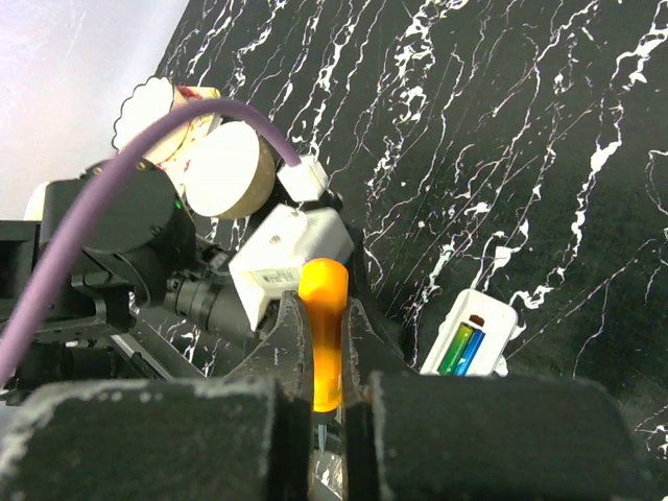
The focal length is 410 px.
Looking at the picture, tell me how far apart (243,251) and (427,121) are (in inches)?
11.11

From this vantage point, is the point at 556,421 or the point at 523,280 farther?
the point at 523,280

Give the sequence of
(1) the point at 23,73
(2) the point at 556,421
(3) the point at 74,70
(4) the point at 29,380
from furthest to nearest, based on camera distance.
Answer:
1. (3) the point at 74,70
2. (1) the point at 23,73
3. (4) the point at 29,380
4. (2) the point at 556,421

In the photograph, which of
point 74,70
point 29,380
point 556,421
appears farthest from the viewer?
point 74,70

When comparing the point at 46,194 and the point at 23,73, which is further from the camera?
the point at 23,73

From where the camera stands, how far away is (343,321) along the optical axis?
0.399ft

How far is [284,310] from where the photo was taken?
0.12 meters

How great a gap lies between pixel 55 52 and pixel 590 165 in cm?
76.8

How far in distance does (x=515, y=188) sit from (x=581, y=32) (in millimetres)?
150

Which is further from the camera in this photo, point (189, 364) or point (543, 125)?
point (189, 364)

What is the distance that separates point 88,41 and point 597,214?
779mm

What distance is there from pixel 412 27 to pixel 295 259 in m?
0.38

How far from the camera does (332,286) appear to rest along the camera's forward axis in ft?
0.42

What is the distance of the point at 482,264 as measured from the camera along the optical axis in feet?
1.15

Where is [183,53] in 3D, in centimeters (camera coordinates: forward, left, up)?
(69.2, 26.4, 34.4)

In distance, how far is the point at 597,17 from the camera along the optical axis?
351 millimetres

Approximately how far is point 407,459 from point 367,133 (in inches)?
17.34

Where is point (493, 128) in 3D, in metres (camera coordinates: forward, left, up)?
(0.375, -0.143, 0.116)

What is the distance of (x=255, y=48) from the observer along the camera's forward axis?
0.59 meters

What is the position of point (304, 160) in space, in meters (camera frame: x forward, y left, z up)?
(0.210, 0.017, 0.049)

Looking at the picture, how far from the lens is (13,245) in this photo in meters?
0.25

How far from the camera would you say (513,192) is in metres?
0.35

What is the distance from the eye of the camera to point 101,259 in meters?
0.20
